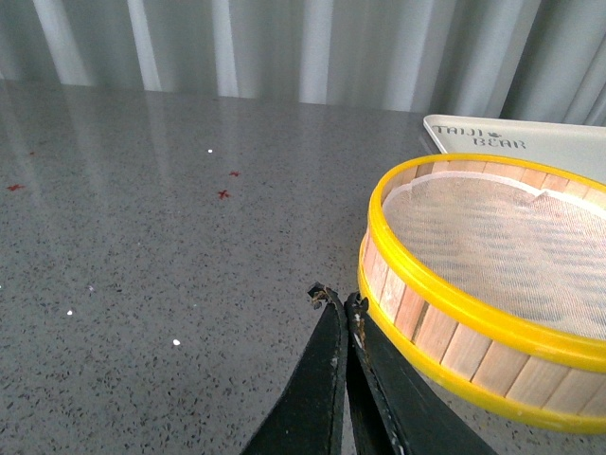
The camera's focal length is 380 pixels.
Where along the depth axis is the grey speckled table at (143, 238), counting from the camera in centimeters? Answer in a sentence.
Along the camera's viewing axis, the grey speckled table at (143, 238) is 32.9 cm out.
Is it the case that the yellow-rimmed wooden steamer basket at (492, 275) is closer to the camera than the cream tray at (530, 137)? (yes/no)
yes
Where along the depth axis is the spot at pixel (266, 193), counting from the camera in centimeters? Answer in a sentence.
Measured from the camera, the spot at pixel (266, 193) is 40.3 cm away.
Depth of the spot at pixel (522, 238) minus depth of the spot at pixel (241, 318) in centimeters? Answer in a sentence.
Relative to the spot at pixel (241, 318), the spot at pixel (522, 238) is further back by 5.0 cm.
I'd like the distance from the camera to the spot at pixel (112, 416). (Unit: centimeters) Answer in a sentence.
The spot at pixel (112, 416) sits 19.9 cm from the camera.
